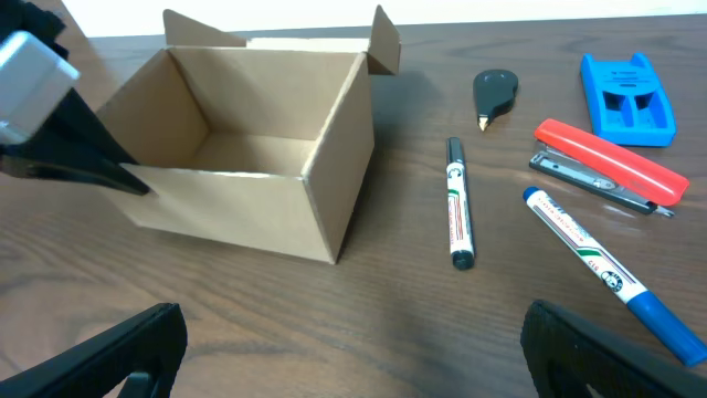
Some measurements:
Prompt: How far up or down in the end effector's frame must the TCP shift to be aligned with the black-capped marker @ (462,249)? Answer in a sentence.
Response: It's 6.4 centimetres down in the gripper's frame.

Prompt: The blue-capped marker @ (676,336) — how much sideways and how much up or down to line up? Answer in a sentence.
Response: You'd go 17.2 centimetres right and 7.4 centimetres down.

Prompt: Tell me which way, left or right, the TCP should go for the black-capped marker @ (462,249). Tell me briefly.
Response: Hmm, right.

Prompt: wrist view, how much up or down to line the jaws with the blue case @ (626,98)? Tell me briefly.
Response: Just 2.0 centimetres up.

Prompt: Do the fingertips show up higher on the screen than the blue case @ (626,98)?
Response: No.

